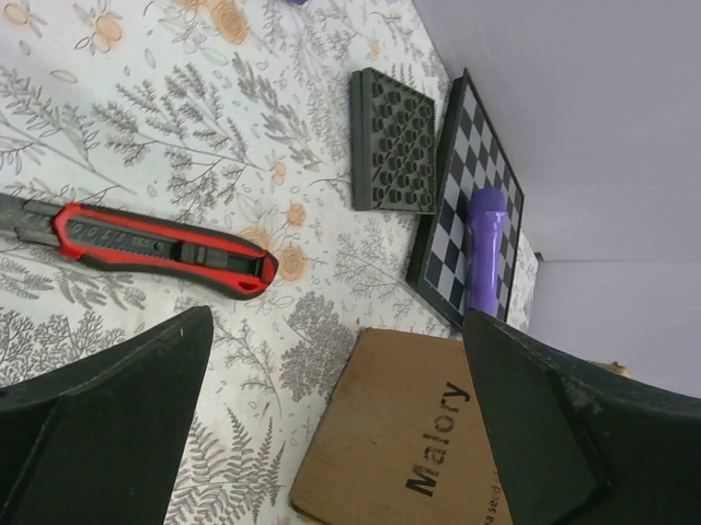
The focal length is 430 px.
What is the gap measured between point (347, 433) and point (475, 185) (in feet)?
1.28

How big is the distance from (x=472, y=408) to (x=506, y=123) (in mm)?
495

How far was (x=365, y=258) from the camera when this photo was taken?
421 millimetres

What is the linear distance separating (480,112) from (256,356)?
0.49 m

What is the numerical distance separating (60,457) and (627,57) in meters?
0.65

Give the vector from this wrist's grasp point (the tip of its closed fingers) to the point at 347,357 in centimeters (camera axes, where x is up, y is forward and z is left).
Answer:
(-6.7, 25.3, -0.7)

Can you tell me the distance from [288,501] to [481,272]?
35.3 centimetres

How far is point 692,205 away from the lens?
27.39 inches

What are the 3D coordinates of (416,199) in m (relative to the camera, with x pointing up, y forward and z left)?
(0.071, 0.453, -0.079)

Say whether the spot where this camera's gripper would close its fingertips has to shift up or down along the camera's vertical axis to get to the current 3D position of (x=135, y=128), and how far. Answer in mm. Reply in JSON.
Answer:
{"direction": "up", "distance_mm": 96}

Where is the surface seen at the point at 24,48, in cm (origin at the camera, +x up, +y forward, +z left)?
(10.2, 19.9, 14.9)

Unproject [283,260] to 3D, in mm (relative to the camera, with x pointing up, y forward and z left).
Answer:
(4, 334, 46)

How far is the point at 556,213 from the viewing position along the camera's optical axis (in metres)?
0.82

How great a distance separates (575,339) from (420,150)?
64.0 cm

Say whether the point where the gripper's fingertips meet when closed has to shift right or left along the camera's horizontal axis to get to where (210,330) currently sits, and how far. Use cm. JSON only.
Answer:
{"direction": "left", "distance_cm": 4.4}

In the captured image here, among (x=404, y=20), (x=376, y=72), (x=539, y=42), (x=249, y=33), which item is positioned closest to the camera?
(x=249, y=33)

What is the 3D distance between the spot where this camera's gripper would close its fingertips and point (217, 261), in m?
0.14

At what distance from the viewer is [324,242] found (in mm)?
372

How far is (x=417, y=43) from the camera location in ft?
1.63

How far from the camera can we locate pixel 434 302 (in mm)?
501

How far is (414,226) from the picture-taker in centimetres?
49.7

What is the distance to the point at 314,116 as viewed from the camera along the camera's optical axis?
1.181 feet

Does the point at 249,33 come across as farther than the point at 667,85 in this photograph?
No

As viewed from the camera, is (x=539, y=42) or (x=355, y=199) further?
(x=539, y=42)

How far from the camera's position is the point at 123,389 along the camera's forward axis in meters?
0.09

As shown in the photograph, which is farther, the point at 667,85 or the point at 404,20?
the point at 667,85

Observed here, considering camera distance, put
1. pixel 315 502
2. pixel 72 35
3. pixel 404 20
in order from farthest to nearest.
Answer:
pixel 404 20, pixel 315 502, pixel 72 35
